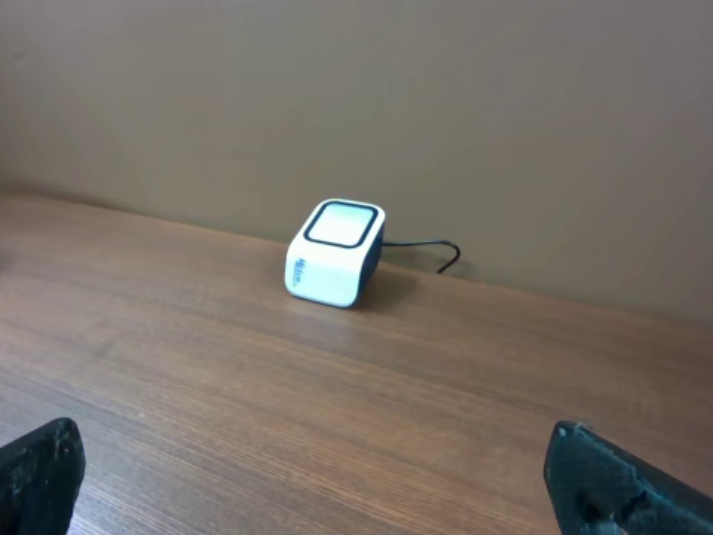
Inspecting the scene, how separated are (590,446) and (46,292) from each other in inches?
23.33

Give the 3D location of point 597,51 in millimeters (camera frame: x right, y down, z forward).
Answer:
(245, -221, 511)

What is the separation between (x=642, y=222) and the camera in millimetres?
557

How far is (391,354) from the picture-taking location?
1.527 feet

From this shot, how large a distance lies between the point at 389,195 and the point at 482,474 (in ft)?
1.27

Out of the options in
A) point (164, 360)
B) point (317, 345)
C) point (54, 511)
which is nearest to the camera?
point (54, 511)

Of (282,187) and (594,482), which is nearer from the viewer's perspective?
(594,482)

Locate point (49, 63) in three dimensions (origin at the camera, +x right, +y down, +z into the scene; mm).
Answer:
(-507, -338, 747)

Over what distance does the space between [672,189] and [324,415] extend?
0.44m

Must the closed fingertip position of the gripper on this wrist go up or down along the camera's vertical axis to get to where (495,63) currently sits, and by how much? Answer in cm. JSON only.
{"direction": "up", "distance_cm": 26.0}

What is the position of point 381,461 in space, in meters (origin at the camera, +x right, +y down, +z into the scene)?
(0.017, 0.137, 0.343)

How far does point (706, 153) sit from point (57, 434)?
0.61 meters

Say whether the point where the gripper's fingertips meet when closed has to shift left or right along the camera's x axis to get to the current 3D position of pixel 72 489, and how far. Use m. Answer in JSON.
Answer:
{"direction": "left", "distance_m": 0.046}

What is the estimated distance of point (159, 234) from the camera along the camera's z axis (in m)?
0.71

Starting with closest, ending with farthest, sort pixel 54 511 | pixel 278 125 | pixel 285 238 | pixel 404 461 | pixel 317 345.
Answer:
pixel 54 511
pixel 404 461
pixel 317 345
pixel 278 125
pixel 285 238

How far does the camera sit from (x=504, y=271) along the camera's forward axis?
628 millimetres

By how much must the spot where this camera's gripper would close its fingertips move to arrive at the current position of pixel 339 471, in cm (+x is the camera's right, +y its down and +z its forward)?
(-0.4, 10.6, 23.6)

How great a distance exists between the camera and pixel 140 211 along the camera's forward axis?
31.49 inches

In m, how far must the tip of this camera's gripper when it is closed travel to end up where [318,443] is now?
0.28

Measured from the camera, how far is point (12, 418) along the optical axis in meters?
0.34

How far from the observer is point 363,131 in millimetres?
621

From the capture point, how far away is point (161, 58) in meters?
0.68

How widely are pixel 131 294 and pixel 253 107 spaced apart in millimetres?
305

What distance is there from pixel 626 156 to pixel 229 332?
459 mm

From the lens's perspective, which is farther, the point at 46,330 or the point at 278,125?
the point at 278,125

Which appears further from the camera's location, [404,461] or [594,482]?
[404,461]

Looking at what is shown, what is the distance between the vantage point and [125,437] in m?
0.34
